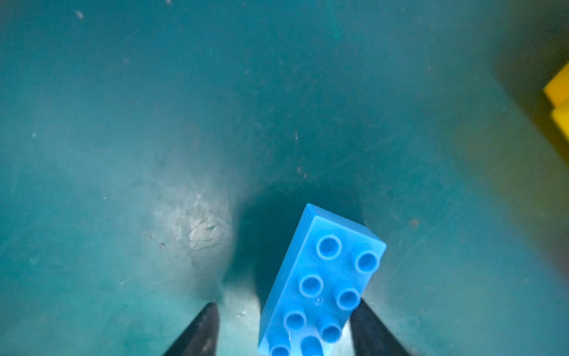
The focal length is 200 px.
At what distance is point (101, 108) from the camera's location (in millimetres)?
85

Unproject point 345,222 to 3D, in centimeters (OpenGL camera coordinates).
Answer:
(2.8, -1.3, -8.7)

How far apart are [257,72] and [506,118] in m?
0.112

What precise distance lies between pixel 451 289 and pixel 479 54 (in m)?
0.106

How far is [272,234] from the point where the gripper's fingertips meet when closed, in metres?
0.032

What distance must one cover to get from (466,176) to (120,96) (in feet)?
0.524

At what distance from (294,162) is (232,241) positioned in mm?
47

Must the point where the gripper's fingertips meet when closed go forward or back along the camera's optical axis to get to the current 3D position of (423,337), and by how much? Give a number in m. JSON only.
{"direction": "forward", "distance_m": 0.020}

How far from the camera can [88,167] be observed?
89 mm

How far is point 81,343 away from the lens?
4.27 inches

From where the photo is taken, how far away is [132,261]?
0.325 feet

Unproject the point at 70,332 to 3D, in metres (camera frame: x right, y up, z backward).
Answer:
(-0.114, -0.070, -0.107)

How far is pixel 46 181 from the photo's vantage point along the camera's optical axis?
9.0cm

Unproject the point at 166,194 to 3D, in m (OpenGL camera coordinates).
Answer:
(-0.053, -0.001, -0.093)

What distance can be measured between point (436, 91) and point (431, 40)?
1.9cm

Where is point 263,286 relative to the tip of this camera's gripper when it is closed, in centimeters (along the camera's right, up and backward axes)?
(-0.8, 0.5, -1.0)

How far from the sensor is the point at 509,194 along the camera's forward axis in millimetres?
97

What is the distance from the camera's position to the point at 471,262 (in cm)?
10.5

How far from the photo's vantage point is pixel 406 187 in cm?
9.5

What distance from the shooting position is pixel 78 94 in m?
0.083

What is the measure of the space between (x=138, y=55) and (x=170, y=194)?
5.5 centimetres

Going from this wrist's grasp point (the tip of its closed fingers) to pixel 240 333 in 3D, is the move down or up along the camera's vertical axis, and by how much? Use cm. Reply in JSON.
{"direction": "down", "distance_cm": 2.1}

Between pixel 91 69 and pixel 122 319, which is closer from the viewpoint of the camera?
pixel 91 69

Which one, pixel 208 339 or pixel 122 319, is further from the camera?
pixel 122 319

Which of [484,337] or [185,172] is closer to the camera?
[185,172]
